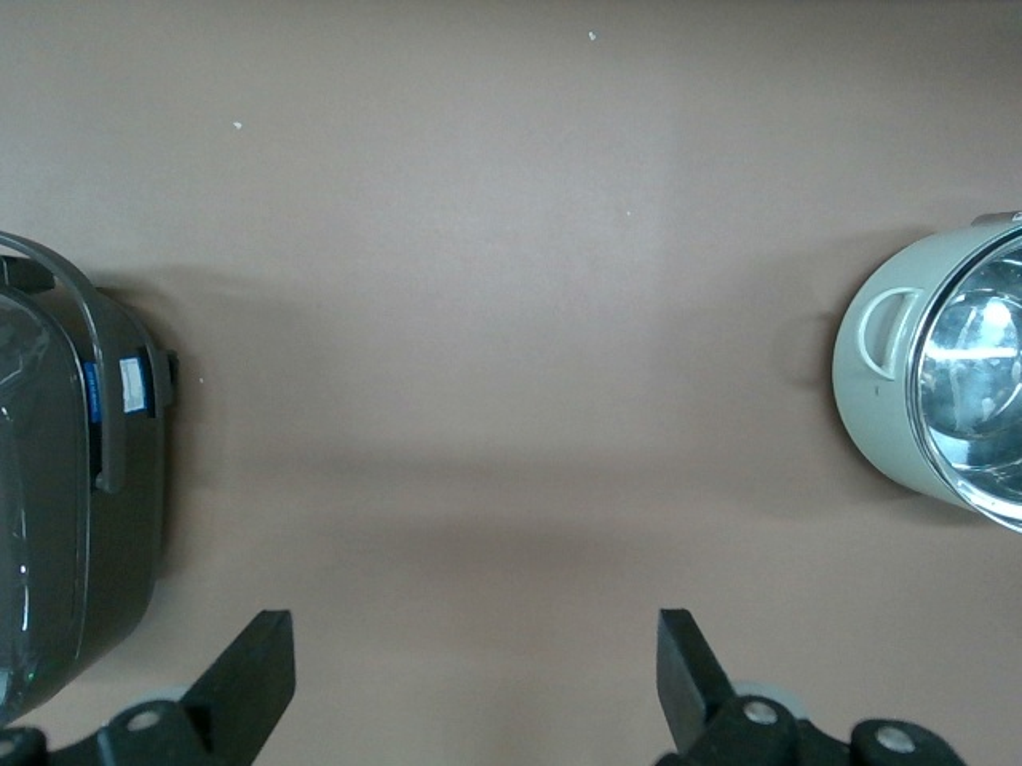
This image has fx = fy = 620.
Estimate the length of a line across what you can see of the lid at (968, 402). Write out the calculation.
True size: about 18.1 cm
Opposite edges: (968, 262), (968, 501)
Size in the image = 501 - 262 = 239 px
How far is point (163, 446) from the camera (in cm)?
56.0
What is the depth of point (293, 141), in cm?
57.7
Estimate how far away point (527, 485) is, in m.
0.606
